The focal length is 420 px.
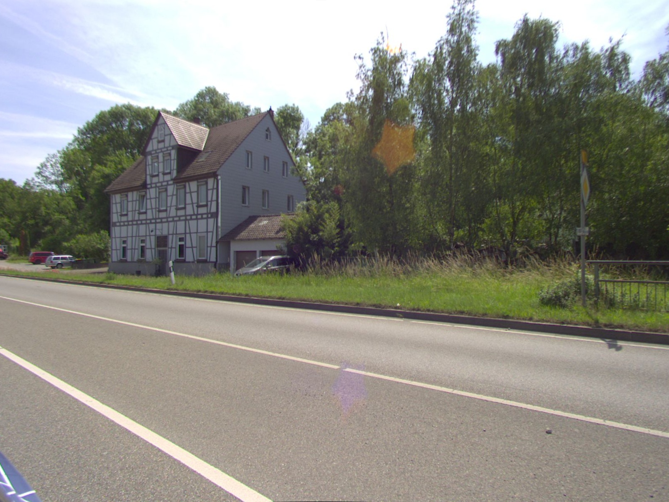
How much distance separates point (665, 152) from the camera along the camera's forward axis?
1692cm

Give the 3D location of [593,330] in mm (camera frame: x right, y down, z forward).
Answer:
(4263, 1277, 7002)

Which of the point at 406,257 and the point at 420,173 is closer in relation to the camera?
the point at 420,173

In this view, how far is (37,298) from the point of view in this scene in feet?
46.3

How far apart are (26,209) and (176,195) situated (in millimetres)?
60892

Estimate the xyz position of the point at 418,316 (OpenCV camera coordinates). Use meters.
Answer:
(1.78, 1.34, 8.90)

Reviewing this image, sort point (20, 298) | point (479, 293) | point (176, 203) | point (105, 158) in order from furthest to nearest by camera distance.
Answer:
1. point (105, 158)
2. point (176, 203)
3. point (20, 298)
4. point (479, 293)

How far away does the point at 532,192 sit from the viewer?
1703 centimetres

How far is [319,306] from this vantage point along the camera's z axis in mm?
10653

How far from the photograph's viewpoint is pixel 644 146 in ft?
53.0

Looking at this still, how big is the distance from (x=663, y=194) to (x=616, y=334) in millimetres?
14909

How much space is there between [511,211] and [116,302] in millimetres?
16685

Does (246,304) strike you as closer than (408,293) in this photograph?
No

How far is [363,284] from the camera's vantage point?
12755 mm

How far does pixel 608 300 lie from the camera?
26.3 feet

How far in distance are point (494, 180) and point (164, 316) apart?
16.5 m

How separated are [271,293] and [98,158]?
242 ft

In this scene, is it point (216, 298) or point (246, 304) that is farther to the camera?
point (216, 298)

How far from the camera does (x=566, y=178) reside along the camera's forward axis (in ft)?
55.3

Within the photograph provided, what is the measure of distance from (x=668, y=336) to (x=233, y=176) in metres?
31.3

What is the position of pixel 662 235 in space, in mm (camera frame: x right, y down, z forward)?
(14976, -692, 19436)

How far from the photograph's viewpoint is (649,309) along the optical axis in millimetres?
7704

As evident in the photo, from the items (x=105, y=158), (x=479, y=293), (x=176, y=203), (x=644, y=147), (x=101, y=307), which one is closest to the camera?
(x=479, y=293)
